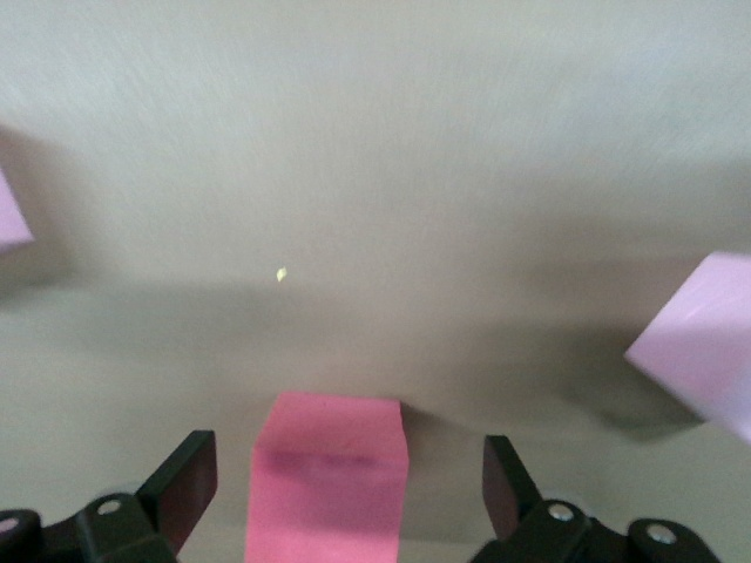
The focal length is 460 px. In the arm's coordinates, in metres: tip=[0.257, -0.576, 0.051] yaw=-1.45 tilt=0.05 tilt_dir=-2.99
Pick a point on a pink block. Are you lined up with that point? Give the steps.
Pink block: at (330, 468)
Spot straight below the gripper: (352, 440)
Error right in the picture ≈ -0.008 m
Error up in the picture ≈ -0.006 m
Picture right, in the arm's axes = (cos(yaw), sin(yaw)) = (cos(-1.45), sin(-1.45)) = (0.121, -0.993)
Picture up, in the arm's axes = (-sin(yaw), cos(yaw)) = (0.993, 0.121)
Move = error right * picture right + error up * picture up = -0.008 * (0.121, -0.993) + (-0.006) * (0.993, 0.121) = (-0.007, 0.007) m
New position = tip + move = (0.257, -0.576) + (-0.007, 0.007) = (0.250, -0.569) m
Distance to move = sqrt((-0.007)^2 + 0.007^2) = 0.010 m
Lined up (within 0.02 m)? 0.010 < 0.02, so yes
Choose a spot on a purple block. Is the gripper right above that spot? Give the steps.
Purple block: at (14, 231)
Spot straight below the gripper: (352, 440)
Error right in the picture ≈ -0.161 m
Error up in the picture ≈ 0.084 m
Picture right, in the arm's axes = (cos(yaw), sin(yaw)) = (cos(-1.45), sin(-1.45)) = (0.121, -0.993)
Picture up, in the arm's axes = (-sin(yaw), cos(yaw)) = (0.993, 0.121)
Move = error right * picture right + error up * picture up = -0.161 * (0.121, -0.993) + 0.084 * (0.993, 0.121) = (0.064, 0.170) m
New position = tip + move = (0.257, -0.576) + (0.064, 0.170) = (0.321, -0.406) m
Distance to move = sqrt(0.064^2 + 0.170^2) = 0.182 m
Lined up (within 0.02 m)? 0.182 >= 0.02, so no
